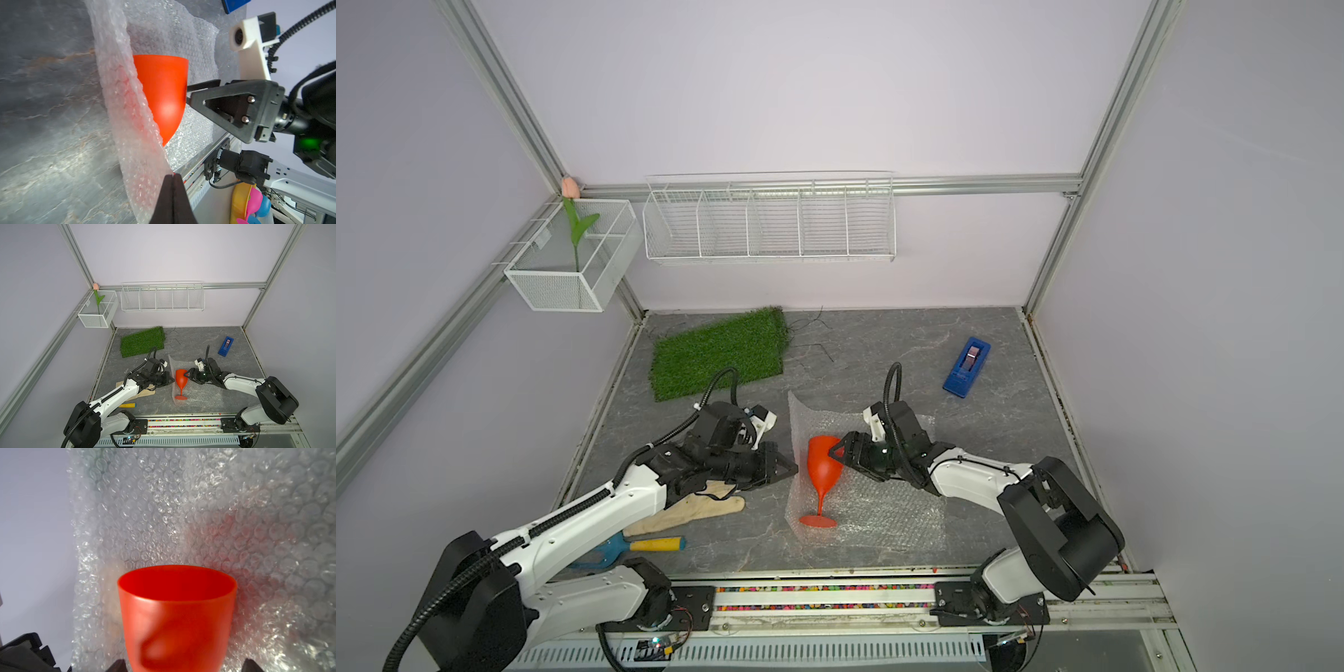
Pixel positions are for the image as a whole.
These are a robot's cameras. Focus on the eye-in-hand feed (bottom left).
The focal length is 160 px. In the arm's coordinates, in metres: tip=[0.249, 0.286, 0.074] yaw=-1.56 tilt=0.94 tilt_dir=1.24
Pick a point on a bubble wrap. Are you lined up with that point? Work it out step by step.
Bubble wrap: pixel (251, 536)
Spot straight below the gripper: (243, 635)
Offset right in the picture: about 0.002 m
Offset up in the picture: about 0.073 m
Picture right, in the arm's axes = (cos(yaw), sin(yaw)) = (cos(-1.56), sin(-1.56)) = (0.011, -1.000)
Picture up, in the arm's axes = (-sin(yaw), cos(yaw)) = (1.000, 0.011)
Move = offset right * picture right + offset up * picture up = 0.002 * (0.011, -1.000) + 0.073 * (1.000, 0.011) = (0.073, -0.001) m
Goal = tip + move = (0.249, 0.286) + (0.073, -0.001) = (0.322, 0.285) m
Length of the move = sqrt(0.073^2 + (-0.001)^2) = 0.073 m
Lined up (within 0.02 m)? 0.073 >= 0.02, so no
